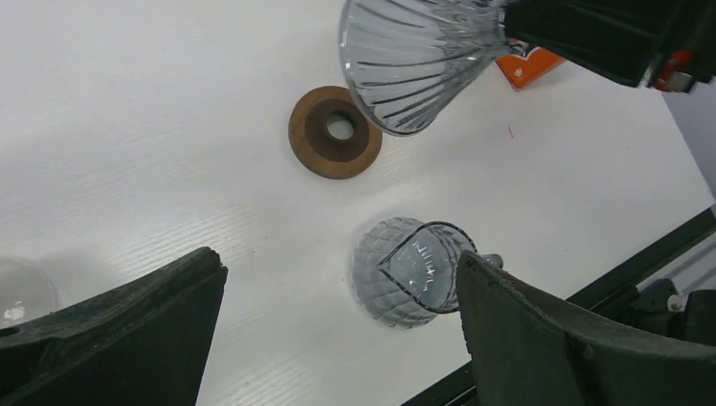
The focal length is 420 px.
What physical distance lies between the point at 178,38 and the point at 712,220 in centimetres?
75.9

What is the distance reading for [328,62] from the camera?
462mm

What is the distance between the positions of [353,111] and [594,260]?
1.175 feet

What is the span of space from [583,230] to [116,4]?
1.919 feet

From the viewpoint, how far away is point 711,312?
40.5cm

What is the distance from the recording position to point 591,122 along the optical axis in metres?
0.577

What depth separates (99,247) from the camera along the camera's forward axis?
0.352 metres

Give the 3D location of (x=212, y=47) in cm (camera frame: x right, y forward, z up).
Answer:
(-14.8, 42.3, 15.8)

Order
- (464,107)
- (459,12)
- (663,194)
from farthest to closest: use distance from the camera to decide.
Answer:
(663,194)
(464,107)
(459,12)

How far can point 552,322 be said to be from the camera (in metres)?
0.082

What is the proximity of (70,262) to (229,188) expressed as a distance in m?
0.146

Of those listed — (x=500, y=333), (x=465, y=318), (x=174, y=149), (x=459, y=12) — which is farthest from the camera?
(x=174, y=149)

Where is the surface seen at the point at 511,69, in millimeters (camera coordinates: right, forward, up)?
(194, 530, 168)

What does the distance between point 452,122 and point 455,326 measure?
23.4 cm

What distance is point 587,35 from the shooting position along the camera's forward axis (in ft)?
0.675

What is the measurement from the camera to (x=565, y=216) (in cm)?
52.7

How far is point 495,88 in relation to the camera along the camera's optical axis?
1.748 ft

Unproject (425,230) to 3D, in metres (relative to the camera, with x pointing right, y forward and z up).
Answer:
(0.057, 0.354, -0.023)

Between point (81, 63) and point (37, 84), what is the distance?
0.131 ft

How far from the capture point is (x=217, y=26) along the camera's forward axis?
16.91 inches

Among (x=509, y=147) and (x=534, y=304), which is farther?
(x=509, y=147)

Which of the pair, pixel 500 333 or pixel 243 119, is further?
pixel 243 119

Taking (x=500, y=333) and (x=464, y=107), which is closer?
(x=500, y=333)
